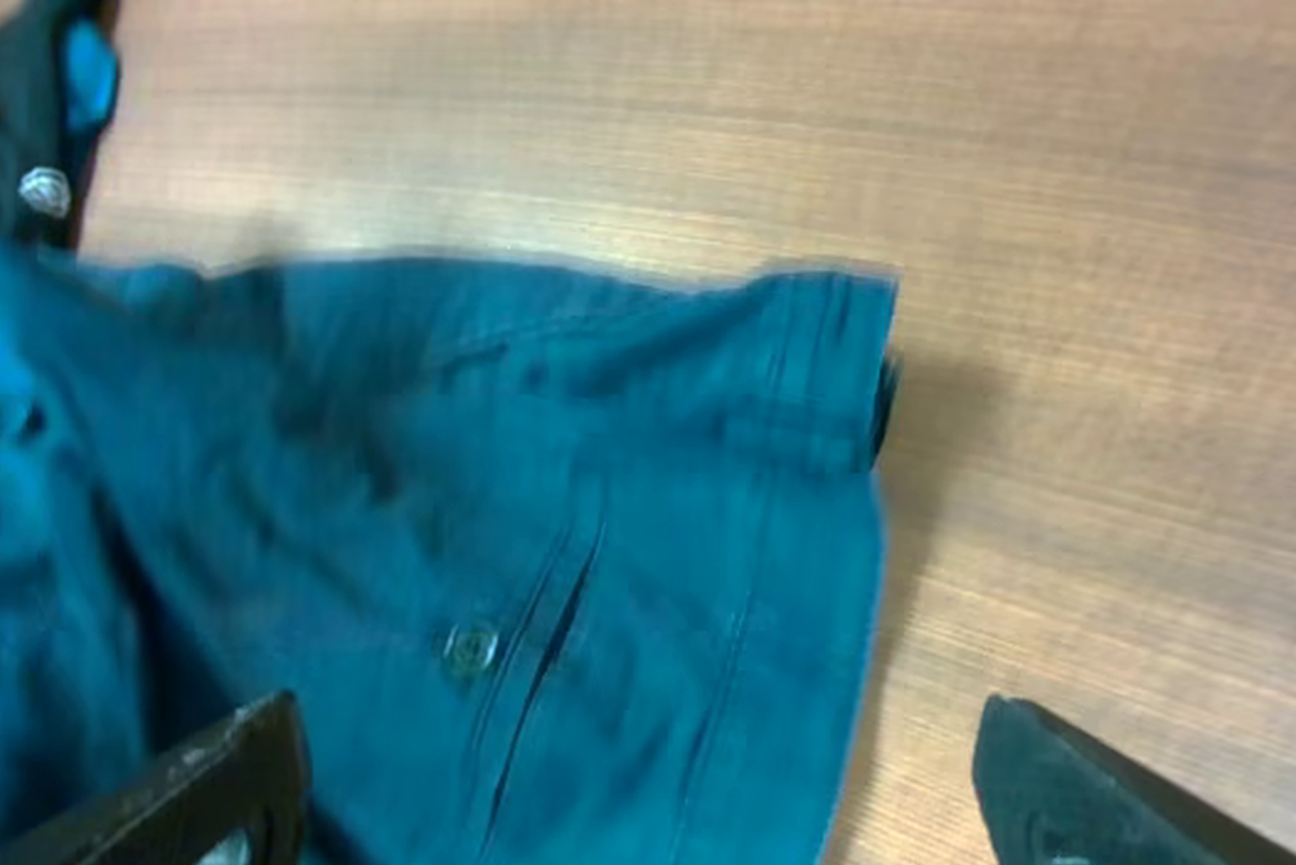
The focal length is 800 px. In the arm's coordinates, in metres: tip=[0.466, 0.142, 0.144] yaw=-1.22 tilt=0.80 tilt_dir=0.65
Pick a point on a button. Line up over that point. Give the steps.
Button: at (474, 641)
Going straight down, the gripper lands at: (810, 724)
Gap right in the picture: about -0.108 m
Gap up in the picture: about 0.025 m
Picture right, in the arm's axes = (cos(yaw), sin(yaw)) = (cos(-1.22), sin(-1.22)) = (0.344, -0.939)
Picture up, in the arm's axes = (-sin(yaw), cos(yaw)) = (0.939, 0.344)
Move = gap right * picture right + gap up * picture up = -0.108 * (0.344, -0.939) + 0.025 * (0.939, 0.344) = (-0.014, 0.110) m
Goal = tip + move = (0.466, 0.142) + (-0.014, 0.110) = (0.452, 0.252) m
Distance to move = sqrt((-0.014)^2 + 0.110^2) = 0.111 m
Already lined up (within 0.02 m)? 0.111 >= 0.02, so no
